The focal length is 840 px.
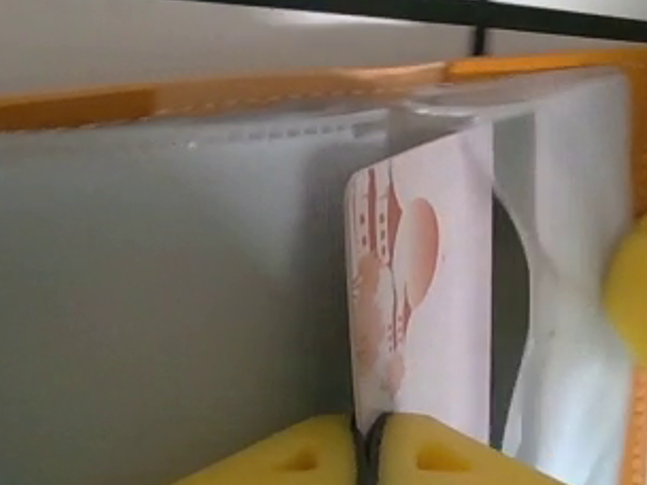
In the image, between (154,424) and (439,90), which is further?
(439,90)

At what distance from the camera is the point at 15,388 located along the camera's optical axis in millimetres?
75

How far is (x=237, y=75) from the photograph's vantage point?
0.100 meters

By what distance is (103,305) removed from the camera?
7.8 cm

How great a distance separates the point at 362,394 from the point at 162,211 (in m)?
0.030

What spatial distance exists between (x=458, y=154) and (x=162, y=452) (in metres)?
0.050

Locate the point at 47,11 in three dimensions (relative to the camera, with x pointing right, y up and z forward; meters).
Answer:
(-0.028, 0.024, 0.085)

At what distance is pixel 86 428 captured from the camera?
8.0 cm

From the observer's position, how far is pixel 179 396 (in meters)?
0.086

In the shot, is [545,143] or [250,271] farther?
[545,143]

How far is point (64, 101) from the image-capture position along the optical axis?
87mm

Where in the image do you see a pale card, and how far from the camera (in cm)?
(413,279), 10.1 cm

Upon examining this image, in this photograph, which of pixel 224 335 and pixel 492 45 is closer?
pixel 224 335

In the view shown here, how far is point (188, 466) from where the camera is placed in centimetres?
8.7

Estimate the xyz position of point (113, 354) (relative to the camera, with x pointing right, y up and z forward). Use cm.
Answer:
(-1.9, -1.0, 8.0)

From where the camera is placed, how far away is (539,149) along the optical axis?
119 mm

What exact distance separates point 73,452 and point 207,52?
4.6 cm
